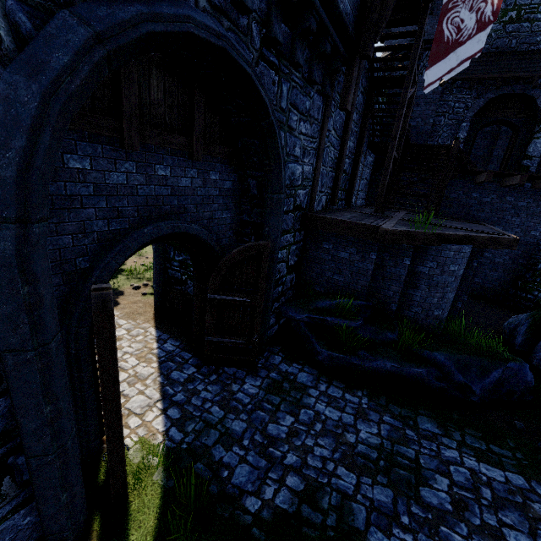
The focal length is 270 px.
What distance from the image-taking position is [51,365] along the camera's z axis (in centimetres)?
272

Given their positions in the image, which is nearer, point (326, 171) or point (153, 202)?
point (153, 202)

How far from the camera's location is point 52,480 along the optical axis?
3.08m

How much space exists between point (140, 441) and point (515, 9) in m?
21.7

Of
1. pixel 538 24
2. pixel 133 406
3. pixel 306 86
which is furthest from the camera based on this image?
pixel 538 24

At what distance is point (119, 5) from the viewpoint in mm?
2504

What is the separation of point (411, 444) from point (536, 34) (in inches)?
720

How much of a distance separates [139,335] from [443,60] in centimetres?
1051

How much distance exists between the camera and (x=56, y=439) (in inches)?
117

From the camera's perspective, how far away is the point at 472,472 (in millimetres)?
4680

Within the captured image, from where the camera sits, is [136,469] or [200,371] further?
[200,371]

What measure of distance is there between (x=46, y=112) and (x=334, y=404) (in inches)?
267

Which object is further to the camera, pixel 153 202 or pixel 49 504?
pixel 153 202

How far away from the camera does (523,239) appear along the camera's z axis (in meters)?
14.0

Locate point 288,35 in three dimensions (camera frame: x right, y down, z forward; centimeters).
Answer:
(35, -458, 526)

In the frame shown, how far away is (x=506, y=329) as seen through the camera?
10.5 metres

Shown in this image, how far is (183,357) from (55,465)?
14.5ft

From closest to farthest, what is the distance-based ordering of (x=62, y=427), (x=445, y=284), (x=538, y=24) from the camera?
(x=62, y=427) < (x=445, y=284) < (x=538, y=24)

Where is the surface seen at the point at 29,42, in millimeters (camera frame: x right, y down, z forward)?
(-1936, -1827, 2170)

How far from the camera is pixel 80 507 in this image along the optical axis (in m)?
3.54

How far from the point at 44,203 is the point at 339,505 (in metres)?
5.50

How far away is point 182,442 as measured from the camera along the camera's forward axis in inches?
202

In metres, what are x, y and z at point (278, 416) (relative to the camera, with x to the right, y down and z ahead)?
(0.18, 3.18, 5.91)
